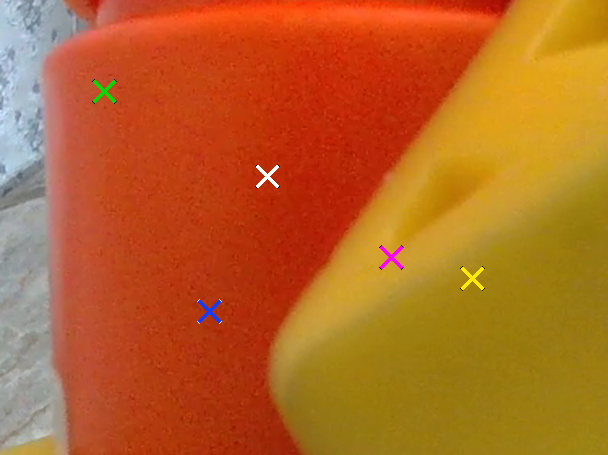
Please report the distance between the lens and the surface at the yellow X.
It's about 2.9 cm away.
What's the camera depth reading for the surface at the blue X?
4.4 cm, roughly.
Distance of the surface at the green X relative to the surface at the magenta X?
~2.5 cm
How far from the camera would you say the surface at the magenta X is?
That's 3.3 cm.
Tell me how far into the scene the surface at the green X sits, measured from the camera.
It's about 4.5 cm away.
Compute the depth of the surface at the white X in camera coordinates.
Maybe 4.1 cm.
